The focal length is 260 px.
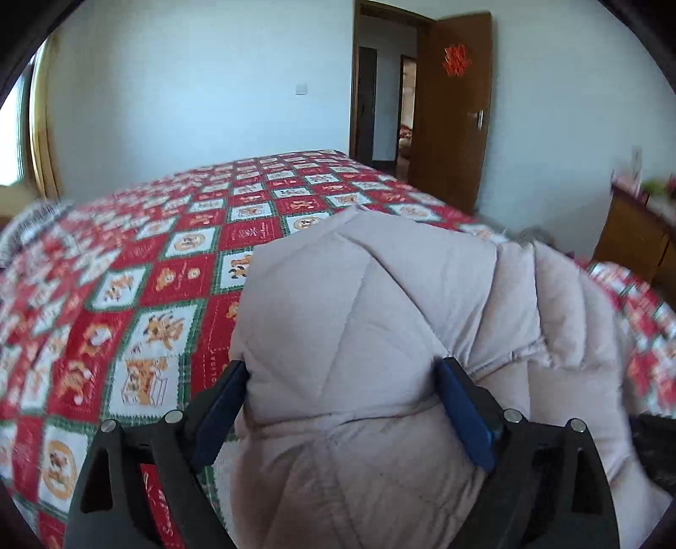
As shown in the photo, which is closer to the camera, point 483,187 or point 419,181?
point 483,187

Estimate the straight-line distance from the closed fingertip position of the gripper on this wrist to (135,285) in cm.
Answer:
30.5

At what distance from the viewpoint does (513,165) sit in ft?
4.633

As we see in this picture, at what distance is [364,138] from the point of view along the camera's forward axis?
318.8 centimetres

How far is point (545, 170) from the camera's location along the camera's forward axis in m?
1.182

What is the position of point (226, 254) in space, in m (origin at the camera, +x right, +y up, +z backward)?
(-0.155, 0.052, -0.329)

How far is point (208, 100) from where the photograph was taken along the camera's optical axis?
1.259m

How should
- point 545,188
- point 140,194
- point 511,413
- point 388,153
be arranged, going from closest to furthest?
point 511,413 < point 140,194 < point 545,188 < point 388,153

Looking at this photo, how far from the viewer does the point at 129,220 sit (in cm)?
45.8

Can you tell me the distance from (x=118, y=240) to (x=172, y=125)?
5.058ft

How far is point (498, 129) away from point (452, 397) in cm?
214.8

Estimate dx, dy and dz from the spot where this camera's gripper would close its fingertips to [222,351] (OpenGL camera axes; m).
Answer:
(-0.100, -0.015, -0.071)

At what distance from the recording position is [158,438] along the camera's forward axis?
5.9 centimetres

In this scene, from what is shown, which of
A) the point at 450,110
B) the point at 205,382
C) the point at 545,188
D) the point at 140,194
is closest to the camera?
the point at 205,382

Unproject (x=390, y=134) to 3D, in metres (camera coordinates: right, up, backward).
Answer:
(0.713, 2.286, -3.264)

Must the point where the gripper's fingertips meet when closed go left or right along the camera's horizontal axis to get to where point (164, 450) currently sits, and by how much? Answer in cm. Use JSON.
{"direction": "left", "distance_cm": 5.3}

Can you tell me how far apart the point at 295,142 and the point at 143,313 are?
1869 mm

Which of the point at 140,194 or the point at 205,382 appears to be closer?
the point at 205,382

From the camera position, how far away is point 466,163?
5.698ft

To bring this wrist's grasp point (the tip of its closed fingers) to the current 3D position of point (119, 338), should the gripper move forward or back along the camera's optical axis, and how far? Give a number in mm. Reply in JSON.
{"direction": "forward", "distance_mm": 65}

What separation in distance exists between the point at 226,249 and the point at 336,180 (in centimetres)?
40.7

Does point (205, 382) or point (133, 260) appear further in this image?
point (133, 260)

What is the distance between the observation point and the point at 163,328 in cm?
21.6

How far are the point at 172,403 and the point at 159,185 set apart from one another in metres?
0.935

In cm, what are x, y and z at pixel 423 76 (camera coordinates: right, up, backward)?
(77.4, 203.6, -175.2)

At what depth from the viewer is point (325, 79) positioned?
147.6 cm

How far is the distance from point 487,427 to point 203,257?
0.359 meters
